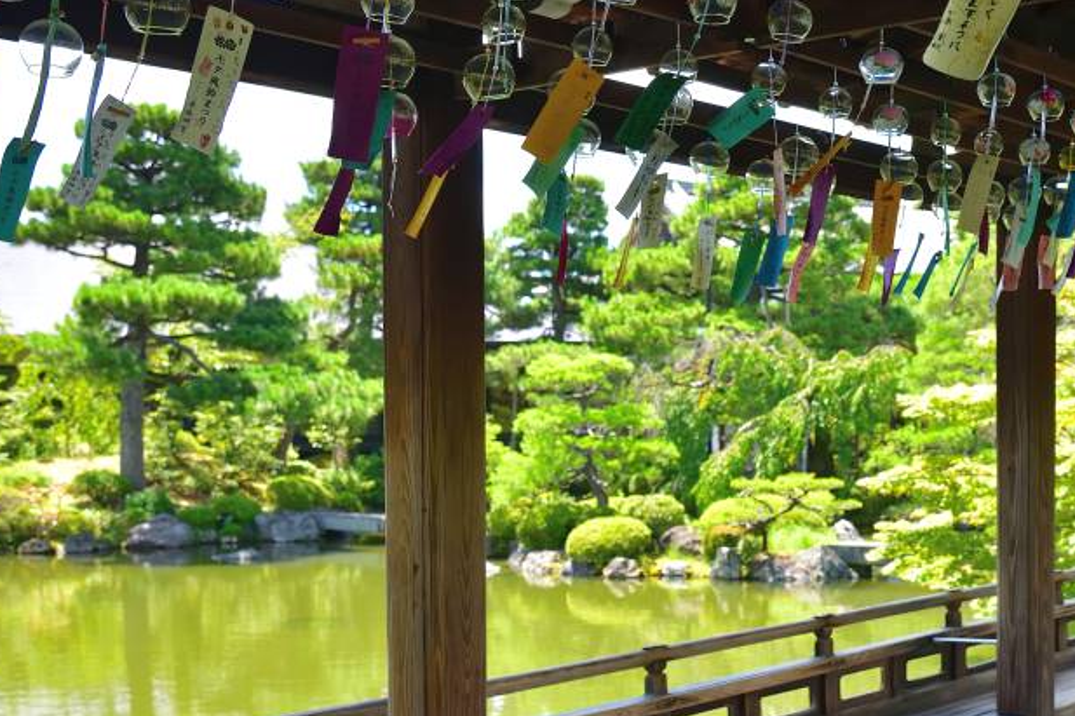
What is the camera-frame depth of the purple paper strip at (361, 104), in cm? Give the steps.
Edge pixels: (367, 29), (344, 163)
Physical size across the line of sight ~ 16.7 cm
Apparent size = sqrt((367 - 344)**2 + (163 - 29)**2) = 136 px
Focal length ~ 1420 px
Depth = focal length * physical size / apparent size = 1420 * 16.7 / 136 = 174.4 cm
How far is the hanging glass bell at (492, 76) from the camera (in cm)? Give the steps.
Edge pixels: (488, 49), (488, 103)
Physical size across the line of sight ~ 7.6 cm
Apparent size = 103 - 49 = 54 px
Depth = focal length * physical size / apparent size = 1420 * 7.6 / 54 = 199.9 cm
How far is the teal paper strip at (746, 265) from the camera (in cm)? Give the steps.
Edge pixels: (757, 226), (734, 304)
Physical size across the line of sight ~ 15.6 cm
Apparent size = sqrt((757 - 734)**2 + (304 - 226)**2) = 81 px
Depth = focal length * physical size / apparent size = 1420 * 15.6 / 81 = 273.5 cm
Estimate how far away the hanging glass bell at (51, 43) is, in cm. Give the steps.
Edge pixels: (18, 47), (84, 47)
Physical size across the line of sight ~ 7.7 cm
Apparent size = 84 - 18 = 66 px
Depth = focal length * physical size / apparent size = 1420 * 7.7 / 66 = 165.7 cm
